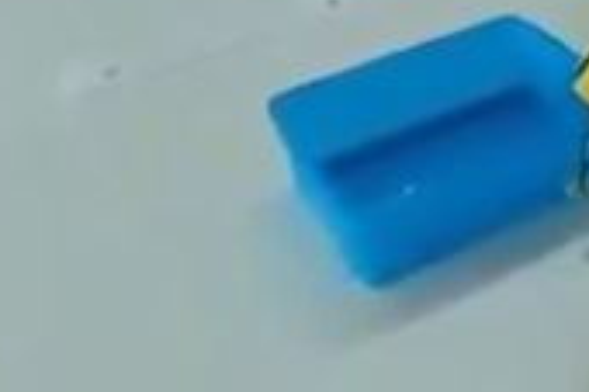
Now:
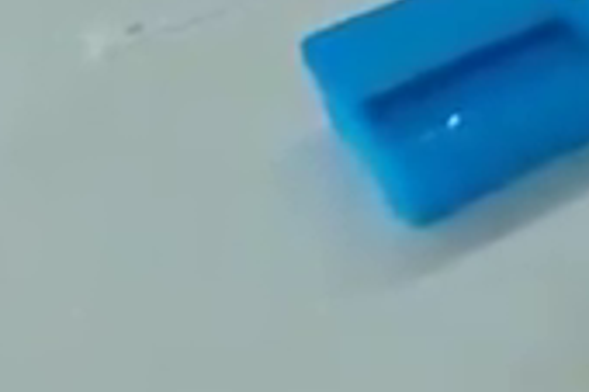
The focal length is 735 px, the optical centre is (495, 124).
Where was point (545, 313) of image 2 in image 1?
[491, 376]
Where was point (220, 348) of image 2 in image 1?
out of view
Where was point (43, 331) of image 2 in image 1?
[7, 363]
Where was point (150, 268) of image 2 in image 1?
[113, 310]
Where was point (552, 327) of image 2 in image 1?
[497, 390]
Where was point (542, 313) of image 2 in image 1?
[488, 376]
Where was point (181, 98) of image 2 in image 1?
[152, 145]
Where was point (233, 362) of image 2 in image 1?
out of view
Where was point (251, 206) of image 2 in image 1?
[213, 256]
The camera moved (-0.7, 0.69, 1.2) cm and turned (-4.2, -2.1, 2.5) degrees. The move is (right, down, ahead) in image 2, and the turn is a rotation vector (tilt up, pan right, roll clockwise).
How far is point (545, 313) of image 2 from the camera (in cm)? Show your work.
Same point in image 1: (491, 376)
Lens distortion: too large to triangulate
Estimated depth ≈ 30.8 cm
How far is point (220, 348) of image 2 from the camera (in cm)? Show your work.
Same point in image 1: out of view, so can't triangulate
Estimated depth ≈ 31.1 cm
